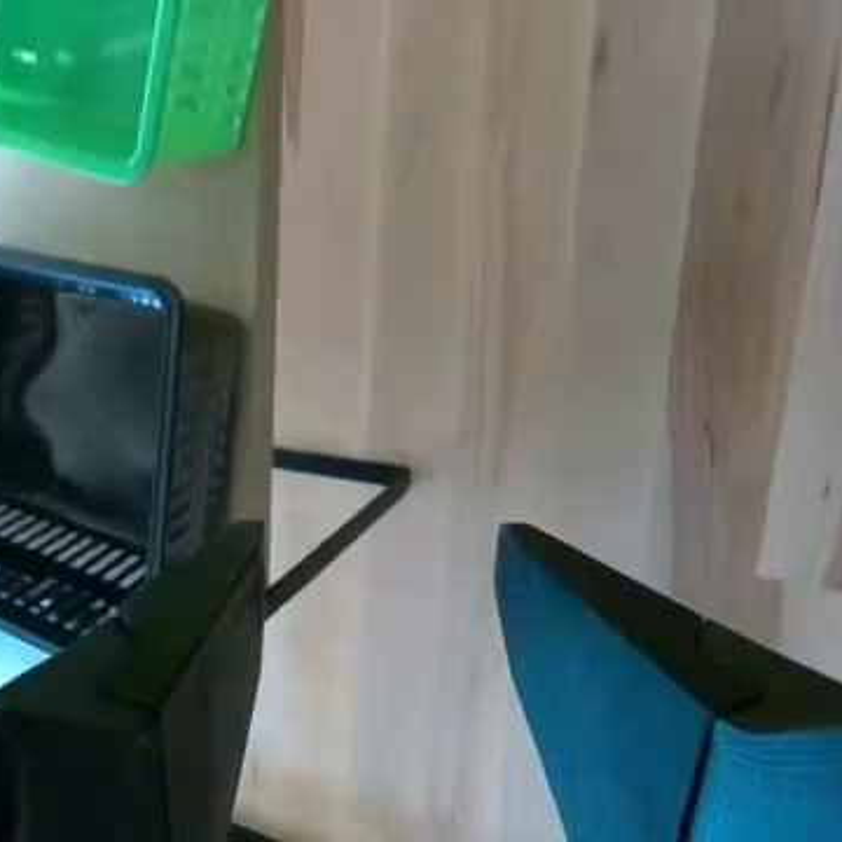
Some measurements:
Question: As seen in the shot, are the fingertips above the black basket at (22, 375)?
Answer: No.

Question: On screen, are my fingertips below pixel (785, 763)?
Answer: No.

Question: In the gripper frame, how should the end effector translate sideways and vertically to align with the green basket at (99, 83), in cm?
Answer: Move the gripper 8.2 cm left and 7.6 cm up.

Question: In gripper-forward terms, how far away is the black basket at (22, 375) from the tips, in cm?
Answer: Estimated 17.6 cm.

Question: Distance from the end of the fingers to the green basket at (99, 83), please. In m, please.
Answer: It measures 0.198 m.

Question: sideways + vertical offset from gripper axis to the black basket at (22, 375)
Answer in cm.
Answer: In the tool frame, pointing the fingers straight at the black basket at (22, 375) calls for a shift of 12.5 cm left and 2.3 cm down.

